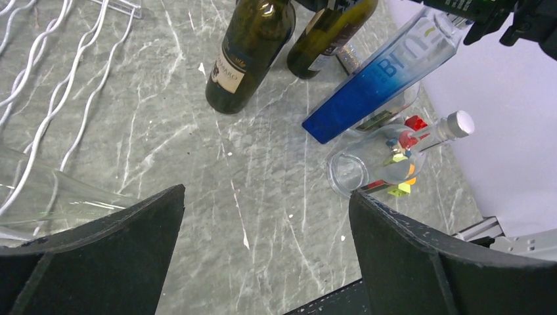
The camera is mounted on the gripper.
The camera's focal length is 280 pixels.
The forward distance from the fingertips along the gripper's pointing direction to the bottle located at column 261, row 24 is 23.6 cm.
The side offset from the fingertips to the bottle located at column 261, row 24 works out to 1.4 cm to the left.
